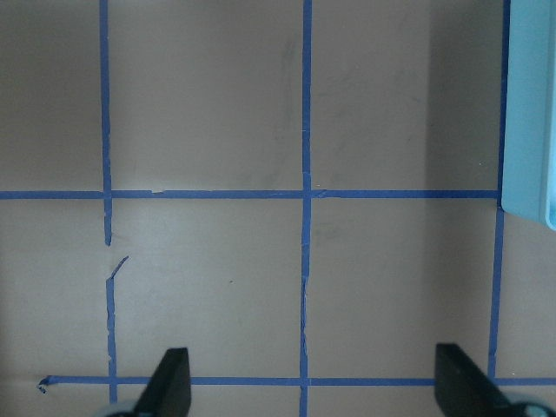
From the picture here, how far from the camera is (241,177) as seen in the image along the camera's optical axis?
19.55 inches

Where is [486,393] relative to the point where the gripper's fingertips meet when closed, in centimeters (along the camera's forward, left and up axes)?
(-4.8, -4.6, 0.8)

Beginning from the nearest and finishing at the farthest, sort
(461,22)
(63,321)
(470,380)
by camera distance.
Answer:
(470,380)
(461,22)
(63,321)

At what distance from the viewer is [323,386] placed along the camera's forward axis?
518 millimetres

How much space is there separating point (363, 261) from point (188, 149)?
0.258 meters

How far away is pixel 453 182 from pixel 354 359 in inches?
10.07

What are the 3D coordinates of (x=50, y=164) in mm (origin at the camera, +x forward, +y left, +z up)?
(497, 288, 51)

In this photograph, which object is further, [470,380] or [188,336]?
[188,336]

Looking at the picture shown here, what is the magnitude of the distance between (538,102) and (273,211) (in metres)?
0.312

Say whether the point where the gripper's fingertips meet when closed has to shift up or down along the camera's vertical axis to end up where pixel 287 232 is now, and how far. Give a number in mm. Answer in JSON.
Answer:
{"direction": "up", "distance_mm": 27}

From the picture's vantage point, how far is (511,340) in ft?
1.679

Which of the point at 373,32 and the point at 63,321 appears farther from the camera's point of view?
the point at 63,321

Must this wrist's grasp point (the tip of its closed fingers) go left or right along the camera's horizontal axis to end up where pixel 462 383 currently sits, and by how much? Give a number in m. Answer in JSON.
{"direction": "right", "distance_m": 0.044}

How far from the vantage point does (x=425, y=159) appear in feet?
1.619

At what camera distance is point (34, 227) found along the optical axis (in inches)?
19.81

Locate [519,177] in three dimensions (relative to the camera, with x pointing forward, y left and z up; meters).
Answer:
(0.452, -0.266, 0.032)

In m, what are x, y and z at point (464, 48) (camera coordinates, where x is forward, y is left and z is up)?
(0.482, -0.218, 0.190)

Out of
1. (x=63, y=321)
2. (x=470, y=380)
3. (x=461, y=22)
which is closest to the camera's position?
(x=470, y=380)

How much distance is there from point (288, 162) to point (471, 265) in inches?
10.37

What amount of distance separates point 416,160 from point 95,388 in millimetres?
504

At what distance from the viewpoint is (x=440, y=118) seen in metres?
0.489

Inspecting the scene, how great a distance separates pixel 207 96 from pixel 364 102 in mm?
191

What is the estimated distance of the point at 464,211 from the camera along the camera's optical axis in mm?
499

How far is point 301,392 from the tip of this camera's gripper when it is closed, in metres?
0.403

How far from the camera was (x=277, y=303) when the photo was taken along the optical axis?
510mm

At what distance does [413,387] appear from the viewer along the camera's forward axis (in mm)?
517

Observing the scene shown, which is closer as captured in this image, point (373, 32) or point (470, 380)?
point (470, 380)
